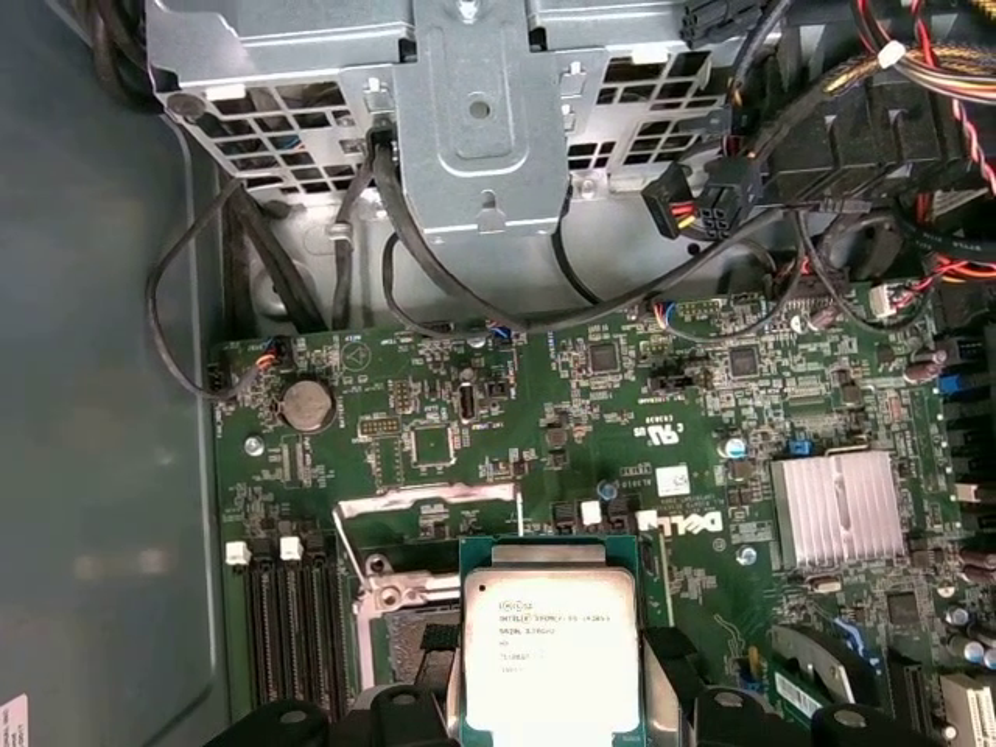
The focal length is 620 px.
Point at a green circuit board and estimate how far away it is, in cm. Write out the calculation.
Position in the image: (627, 411)
Endpoints: (222, 534), (950, 482)
Apparent span = √((950 − 222)² + (534 − 482)²) = 730 px
True span ≈ 29.9 cm
Distance from the camera = focal length × true span ÷ apparent span = 620 × 29.9 ÷ 730 = 25.4 cm
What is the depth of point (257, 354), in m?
0.254
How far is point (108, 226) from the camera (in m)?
0.195
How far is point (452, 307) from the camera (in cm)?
27.2
